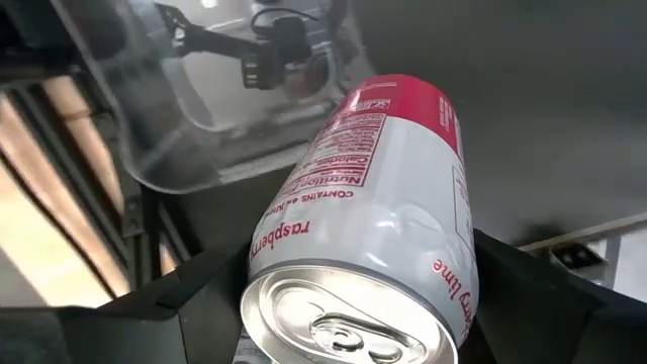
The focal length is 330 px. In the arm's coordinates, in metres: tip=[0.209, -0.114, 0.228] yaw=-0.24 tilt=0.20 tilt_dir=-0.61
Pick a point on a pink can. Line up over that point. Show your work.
Pink can: pixel (369, 218)
Going straight down, the gripper lands at: (357, 242)
Gap right in the image ≈ -0.006 m, ignoring height (the point only appears right of the landing spot because of the viewpoint)
Gap up in the image ≈ 0.026 m
Image right, in the arm's axes = (cos(yaw), sin(yaw)) = (cos(-0.24), sin(-0.24)) = (0.971, -0.238)
Image up, in the arm's axes = (-sin(yaw), cos(yaw)) = (0.238, 0.971)
Move = gap right * image right + gap up * image up = -0.006 * (0.971, -0.238) + 0.026 * (0.238, 0.971) = (0.000, 0.027) m
Target = tip + move = (0.209, -0.114) + (0.000, 0.027) = (0.209, -0.087) m
Distance to move = sqrt(0.000^2 + 0.027^2) = 0.027 m
Already lined up (within 0.02 m)? 0.027 >= 0.02, so no
